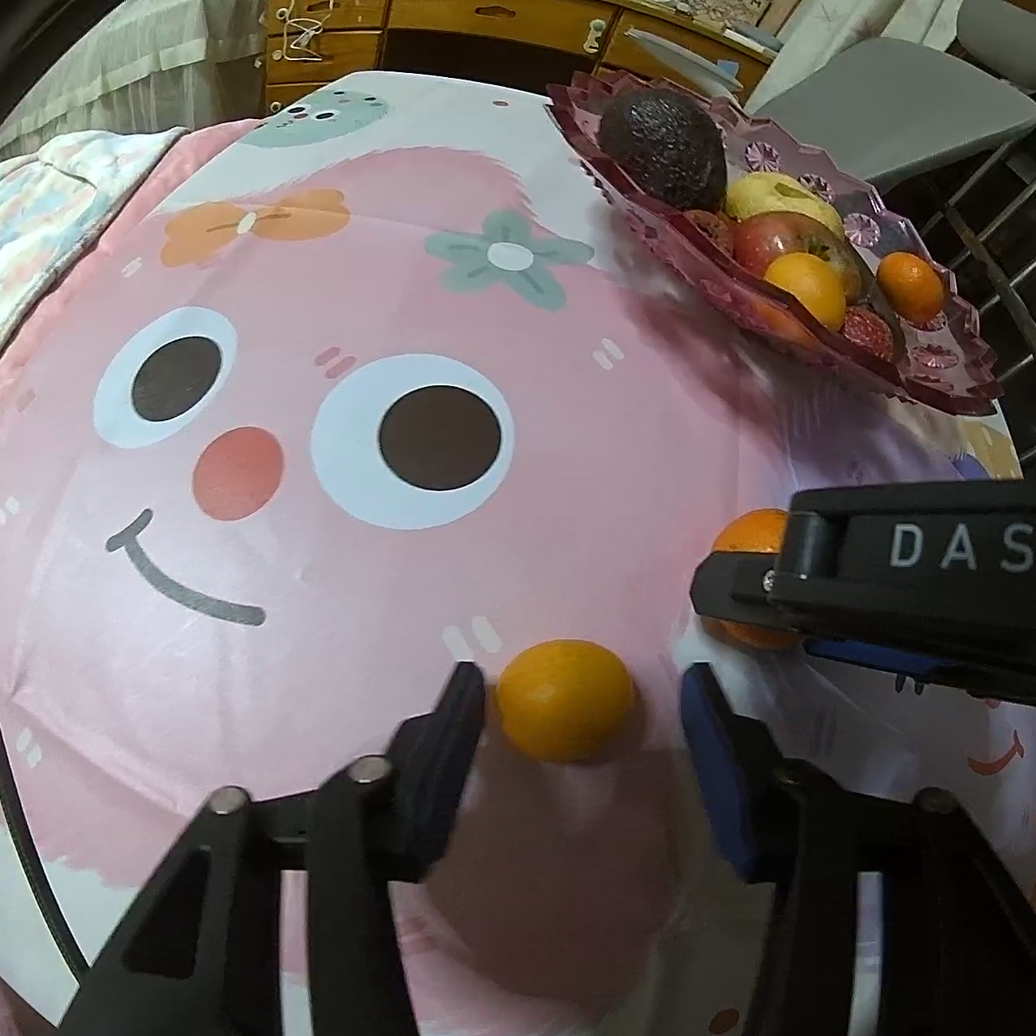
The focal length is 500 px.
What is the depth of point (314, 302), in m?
0.161
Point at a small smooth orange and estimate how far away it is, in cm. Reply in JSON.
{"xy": [565, 699], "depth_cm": 11.3}
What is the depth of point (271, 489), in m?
0.135
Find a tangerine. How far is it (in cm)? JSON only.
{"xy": [750, 535], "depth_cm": 14.3}
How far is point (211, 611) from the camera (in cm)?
11.7
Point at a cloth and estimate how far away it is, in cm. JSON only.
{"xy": [334, 649], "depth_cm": 12.6}
